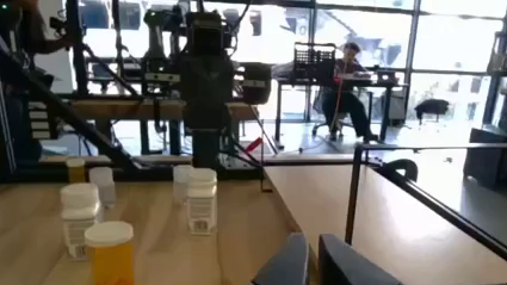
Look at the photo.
Determine whether the white bottle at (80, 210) lies to the right or left of the gripper in image coordinates.

Left.

As seen in the frame, on which horizontal side of the cap at (107, 234) are the fingertips?

Right.

After a forward step of 65 centimetres, would the gripper's fingertips sit short of the white bottle? Return a boolean.

False

